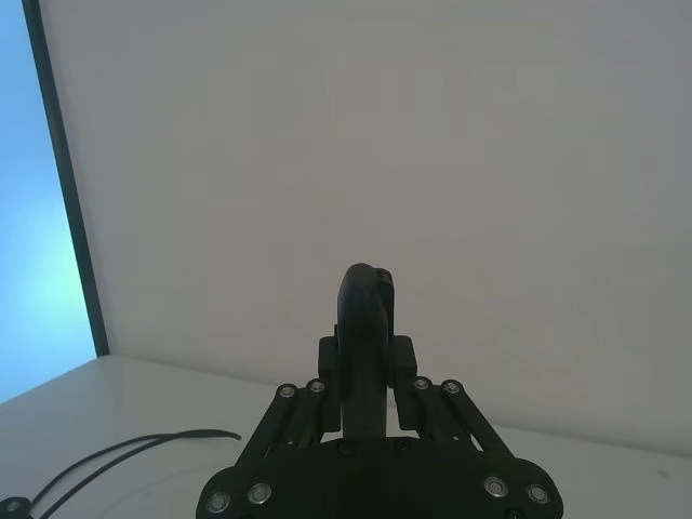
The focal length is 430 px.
What's the spatial distance between the plain light wall @ (x=380, y=141) and the spot at (x=401, y=454)? In cm, please. Format: JSON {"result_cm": 43.0}
Please tell me the depth of the plain light wall @ (x=380, y=141) as seen from the camera. In cm, please. Format: JSON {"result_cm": 49.5}
Hey, which is nearer the camera, the spot at (x=188, y=88) or the spot at (x=401, y=454)? Format: JSON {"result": "spot at (x=401, y=454)"}
depth from camera for the pale table @ (x=163, y=400)
In cm, please. Format: JSON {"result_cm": 61.6}
Determine whether the spot at (x=347, y=357) is positioned at a distance of less than 8cm from the camera. Format: JSON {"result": false}
